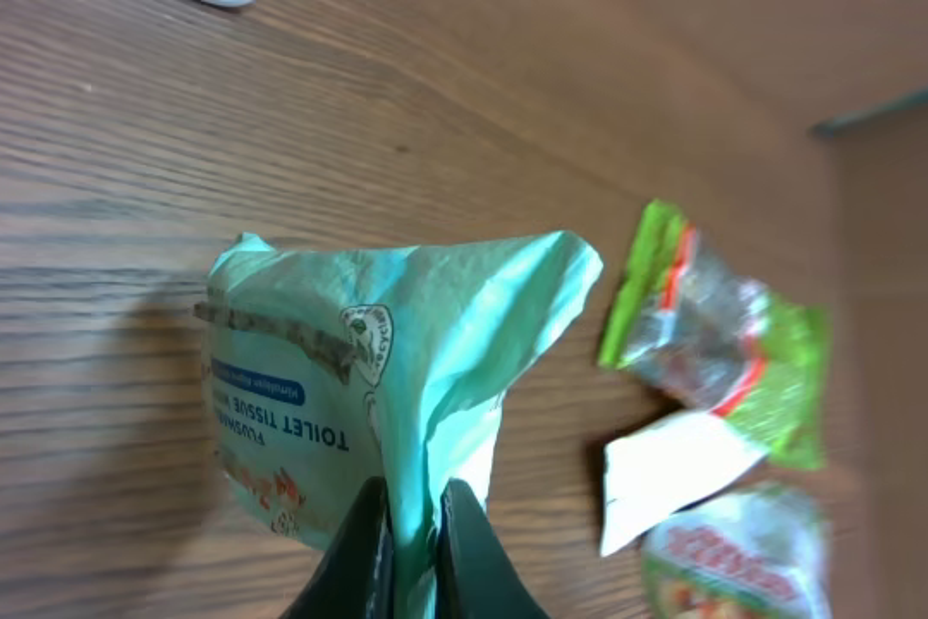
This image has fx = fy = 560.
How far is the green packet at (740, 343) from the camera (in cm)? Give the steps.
True size ≈ 15.4 cm
Edge pixels: (625, 278), (820, 389)
Size in the image = √((820 - 625)² + (389 - 278)²) = 224 px
Depth = focal length · true size / size in the image = 560 · 15.4 / 224 = 38.5 cm
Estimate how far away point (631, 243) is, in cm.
40.3
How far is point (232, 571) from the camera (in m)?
0.213
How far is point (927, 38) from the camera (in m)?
0.515
